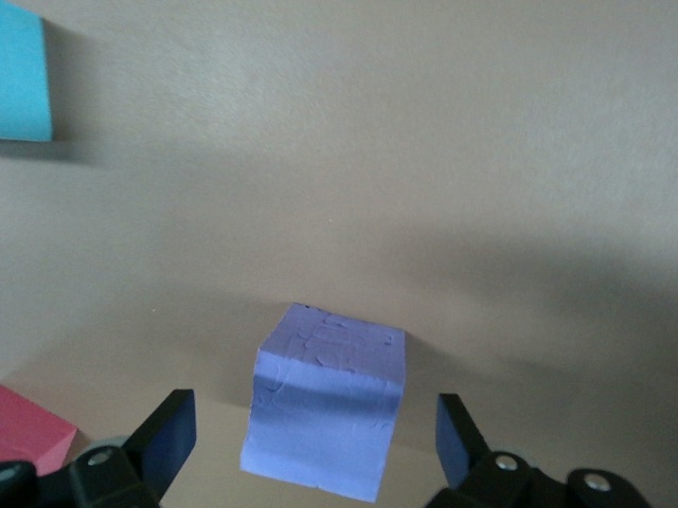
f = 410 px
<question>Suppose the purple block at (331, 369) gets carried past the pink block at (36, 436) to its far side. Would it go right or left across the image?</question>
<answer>left</answer>
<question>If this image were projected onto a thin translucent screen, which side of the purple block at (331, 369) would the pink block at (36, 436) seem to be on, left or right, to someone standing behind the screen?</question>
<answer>right</answer>
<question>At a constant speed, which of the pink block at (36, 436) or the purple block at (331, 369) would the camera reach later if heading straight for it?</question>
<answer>the pink block</answer>
